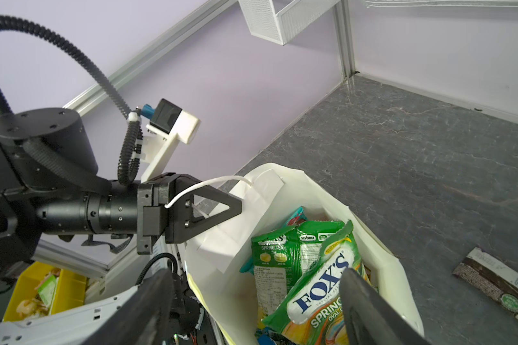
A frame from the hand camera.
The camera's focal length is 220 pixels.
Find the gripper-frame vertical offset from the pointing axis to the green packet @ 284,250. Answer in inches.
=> The gripper should go 6.3 inches down.
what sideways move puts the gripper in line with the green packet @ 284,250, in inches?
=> 1.8 inches right, roughly.
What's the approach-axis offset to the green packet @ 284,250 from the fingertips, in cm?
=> Approximately 15.6 centimeters.
